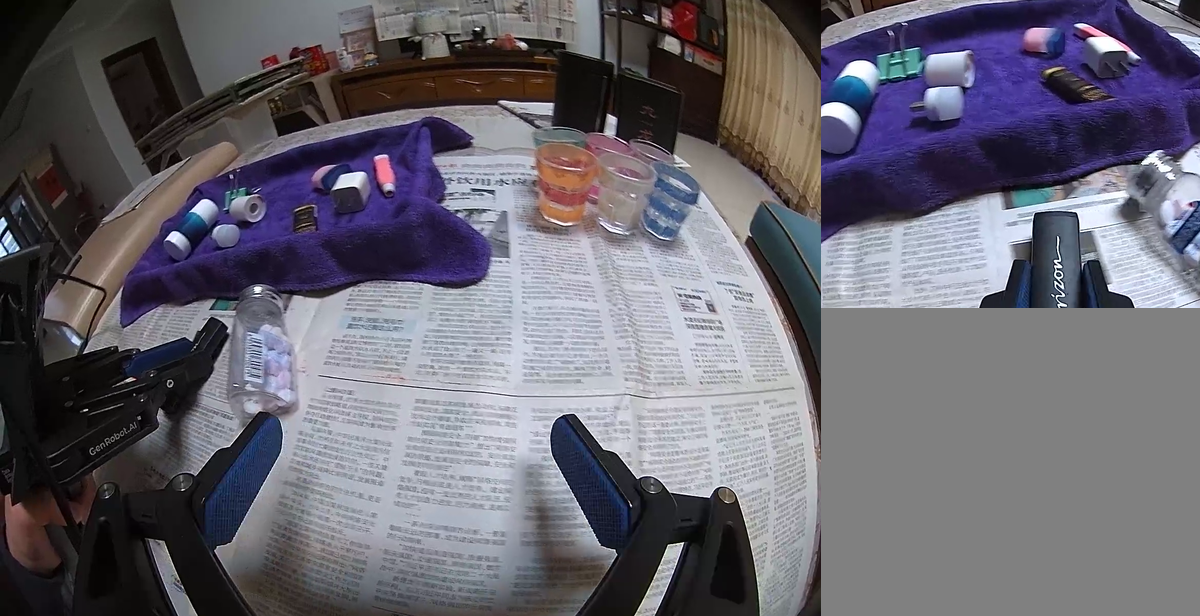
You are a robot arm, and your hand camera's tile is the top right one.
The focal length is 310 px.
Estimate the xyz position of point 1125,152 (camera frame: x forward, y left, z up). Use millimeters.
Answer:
(169, -66, 1)

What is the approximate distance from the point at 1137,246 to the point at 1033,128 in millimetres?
77

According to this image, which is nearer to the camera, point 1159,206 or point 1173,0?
point 1159,206

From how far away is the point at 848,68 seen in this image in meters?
0.211

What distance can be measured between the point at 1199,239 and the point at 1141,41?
0.216 meters

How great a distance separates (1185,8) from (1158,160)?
38.1 centimetres

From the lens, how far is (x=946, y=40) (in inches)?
11.63

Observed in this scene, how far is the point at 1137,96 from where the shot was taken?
0.523ft

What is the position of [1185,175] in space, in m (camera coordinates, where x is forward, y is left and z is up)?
(0.126, -0.082, -0.009)

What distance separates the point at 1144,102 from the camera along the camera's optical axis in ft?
0.516

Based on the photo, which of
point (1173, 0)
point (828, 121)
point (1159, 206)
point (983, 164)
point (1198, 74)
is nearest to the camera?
point (1159, 206)

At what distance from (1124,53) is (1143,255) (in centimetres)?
16.1

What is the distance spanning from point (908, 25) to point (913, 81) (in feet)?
0.263

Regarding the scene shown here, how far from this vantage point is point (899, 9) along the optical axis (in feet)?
1.479

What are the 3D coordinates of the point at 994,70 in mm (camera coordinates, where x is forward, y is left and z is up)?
(246, 14, 69)

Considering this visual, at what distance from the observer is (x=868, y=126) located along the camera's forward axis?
0.209m

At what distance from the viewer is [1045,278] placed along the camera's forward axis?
103mm

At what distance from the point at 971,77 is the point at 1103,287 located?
0.190 meters

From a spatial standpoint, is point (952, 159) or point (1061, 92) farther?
point (1061, 92)

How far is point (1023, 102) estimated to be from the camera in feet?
0.699

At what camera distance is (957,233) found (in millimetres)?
146

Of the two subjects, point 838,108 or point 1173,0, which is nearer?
point 838,108

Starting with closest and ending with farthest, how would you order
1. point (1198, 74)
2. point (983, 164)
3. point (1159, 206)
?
point (1159, 206)
point (983, 164)
point (1198, 74)
